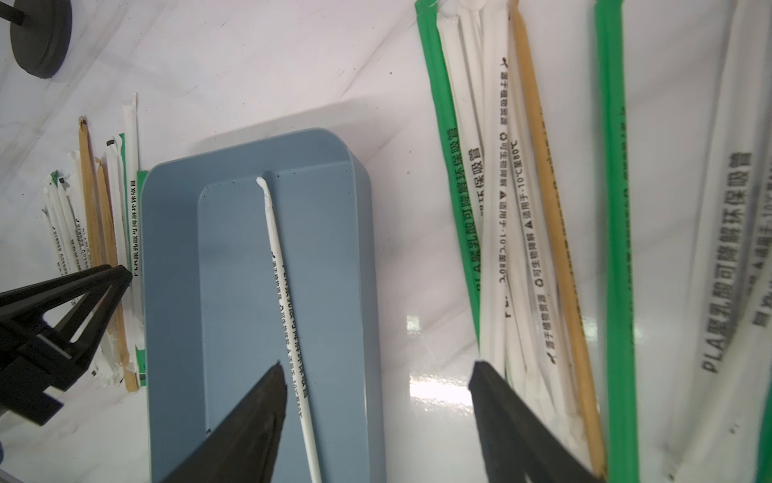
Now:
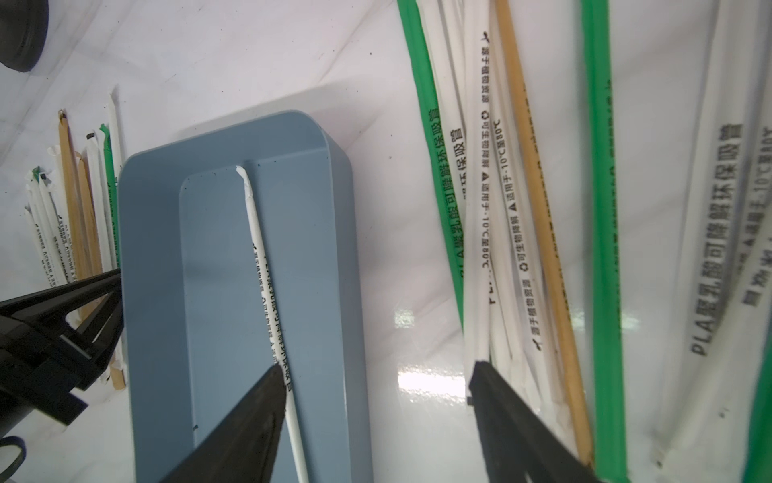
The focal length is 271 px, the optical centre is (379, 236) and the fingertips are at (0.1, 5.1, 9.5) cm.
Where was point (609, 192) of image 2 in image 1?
[623, 213]
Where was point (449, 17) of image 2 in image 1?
[468, 42]
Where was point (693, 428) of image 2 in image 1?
[705, 443]
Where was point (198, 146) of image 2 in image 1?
[220, 158]
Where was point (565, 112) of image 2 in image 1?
[580, 136]
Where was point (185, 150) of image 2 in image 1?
[207, 161]
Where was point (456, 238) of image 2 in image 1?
[472, 253]
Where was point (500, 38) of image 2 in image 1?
[518, 64]
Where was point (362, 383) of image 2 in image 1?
[377, 391]
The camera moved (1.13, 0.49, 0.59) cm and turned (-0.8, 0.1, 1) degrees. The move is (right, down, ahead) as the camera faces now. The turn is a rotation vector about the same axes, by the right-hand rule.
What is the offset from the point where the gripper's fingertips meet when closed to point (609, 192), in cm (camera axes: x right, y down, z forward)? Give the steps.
In image 1: (623, 213)
Lens distortion: small
Corrected for the turn = (623, 213) rotated by (0.8, -0.1, -1) degrees = (622, 205)
Shift in x = 622 - 609 = 13 px
Pixels from centre = 622 - 379 = 243 px
Depth = (focal length * move right - pixels from centre * move ahead) / shift = (271 * 1.13 - 243 * 0.59) / 13 = (306.23 - 143.37) / 13 = 162.86 / 13 = 12.5 cm
Right of the camera: about 10.7 cm
Down from the camera: about -1.9 cm
From the fingertips = (right, down, depth) - fingertips = (10.7, -1.9, 12.5) - (0.1, 5.1, 9.5) = (10.6, -7.0, 3.0) cm
If I closed now, would that point be between the fingertips? no
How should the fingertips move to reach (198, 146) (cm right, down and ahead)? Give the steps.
In image 1: (220, 158)
Lens distortion: small, but non-square pixels can throw off triangulation
Estimated depth: about 18.5 cm
Right of the camera: about -12.4 cm
Down from the camera: about -5.7 cm
From the fingertips = (right, down, depth) - fingertips = (-12.4, -5.7, 18.5) - (0.1, 5.1, 9.5) = (-12.5, -10.8, 9.0) cm
If I closed now, would that point be between the fingertips? no
